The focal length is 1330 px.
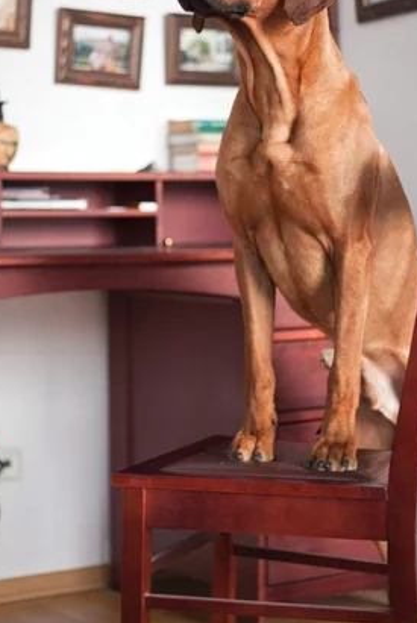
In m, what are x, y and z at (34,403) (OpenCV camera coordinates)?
(-0.50, 0.26, 3.84)

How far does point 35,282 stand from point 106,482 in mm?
1080

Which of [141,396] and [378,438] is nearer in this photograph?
[378,438]

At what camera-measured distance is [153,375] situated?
3.75 m

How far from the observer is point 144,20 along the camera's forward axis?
397 centimetres

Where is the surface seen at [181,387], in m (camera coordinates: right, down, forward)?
(-0.07, 0.21, 3.64)

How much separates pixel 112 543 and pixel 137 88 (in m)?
1.35

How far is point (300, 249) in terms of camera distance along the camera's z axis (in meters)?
2.49

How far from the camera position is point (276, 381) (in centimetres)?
332

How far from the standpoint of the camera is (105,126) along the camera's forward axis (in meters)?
3.95

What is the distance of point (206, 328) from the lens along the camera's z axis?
11.6ft

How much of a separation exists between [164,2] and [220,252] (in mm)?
1074

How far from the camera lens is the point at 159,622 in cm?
352

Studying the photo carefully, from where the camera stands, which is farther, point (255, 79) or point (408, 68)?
point (408, 68)

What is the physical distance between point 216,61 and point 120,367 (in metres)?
1.01

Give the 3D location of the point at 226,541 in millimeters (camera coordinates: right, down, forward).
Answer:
(39, 485, 2820)

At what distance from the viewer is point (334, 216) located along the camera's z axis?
242cm

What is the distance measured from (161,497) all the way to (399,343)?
624 mm

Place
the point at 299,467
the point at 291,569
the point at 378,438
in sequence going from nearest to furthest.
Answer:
the point at 299,467, the point at 378,438, the point at 291,569

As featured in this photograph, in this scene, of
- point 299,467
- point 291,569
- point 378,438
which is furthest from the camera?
point 291,569

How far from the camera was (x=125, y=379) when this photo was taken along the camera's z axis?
3.85 m

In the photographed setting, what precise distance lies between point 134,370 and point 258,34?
5.30ft

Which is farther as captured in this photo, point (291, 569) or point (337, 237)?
point (291, 569)
